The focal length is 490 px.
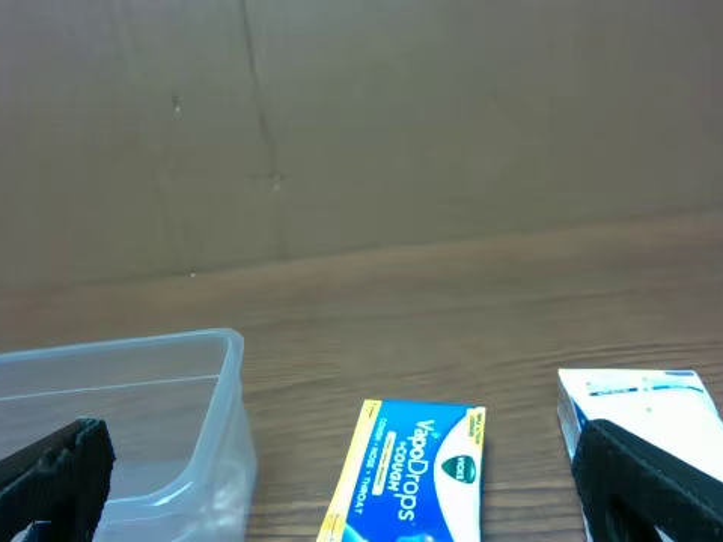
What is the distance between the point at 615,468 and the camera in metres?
0.083

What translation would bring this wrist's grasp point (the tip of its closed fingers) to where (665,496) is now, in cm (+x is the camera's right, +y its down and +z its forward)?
(4.8, -0.3, -2.4)

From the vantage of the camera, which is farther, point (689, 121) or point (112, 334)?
point (689, 121)

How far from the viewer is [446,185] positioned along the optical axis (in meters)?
0.609

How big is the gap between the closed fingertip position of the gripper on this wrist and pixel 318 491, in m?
0.242

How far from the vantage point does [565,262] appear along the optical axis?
0.543 meters

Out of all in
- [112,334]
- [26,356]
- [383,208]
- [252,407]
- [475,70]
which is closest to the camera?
[26,356]

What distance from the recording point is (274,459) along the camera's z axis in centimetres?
33.8

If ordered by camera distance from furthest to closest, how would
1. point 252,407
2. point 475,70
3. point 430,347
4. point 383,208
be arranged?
point 383,208 > point 475,70 > point 430,347 > point 252,407

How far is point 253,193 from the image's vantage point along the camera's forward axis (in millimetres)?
606

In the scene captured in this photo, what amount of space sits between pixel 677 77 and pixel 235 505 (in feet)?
2.045

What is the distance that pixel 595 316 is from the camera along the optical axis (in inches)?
17.58

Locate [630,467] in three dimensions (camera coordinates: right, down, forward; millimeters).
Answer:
(42, 31, 79)

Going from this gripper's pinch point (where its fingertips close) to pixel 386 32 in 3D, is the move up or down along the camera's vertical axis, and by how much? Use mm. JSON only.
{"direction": "up", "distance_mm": 297}

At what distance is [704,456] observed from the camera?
25.7 cm

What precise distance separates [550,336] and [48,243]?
24.39 inches

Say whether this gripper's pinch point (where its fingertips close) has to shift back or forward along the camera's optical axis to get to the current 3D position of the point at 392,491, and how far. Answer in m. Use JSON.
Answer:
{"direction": "forward", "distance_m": 0.170}

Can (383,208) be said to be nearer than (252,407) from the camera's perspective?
No

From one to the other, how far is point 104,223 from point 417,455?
0.523m

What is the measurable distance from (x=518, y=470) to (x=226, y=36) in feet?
1.672

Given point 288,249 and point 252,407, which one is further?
point 288,249

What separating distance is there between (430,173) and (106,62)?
39.8cm

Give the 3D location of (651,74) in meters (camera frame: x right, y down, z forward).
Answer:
(0.325, -0.221, 0.561)

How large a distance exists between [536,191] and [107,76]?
529 millimetres

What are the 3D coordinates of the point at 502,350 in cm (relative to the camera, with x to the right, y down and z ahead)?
(11.8, 6.7, 41.9)

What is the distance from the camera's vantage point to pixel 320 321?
49.6cm

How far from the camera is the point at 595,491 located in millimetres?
90
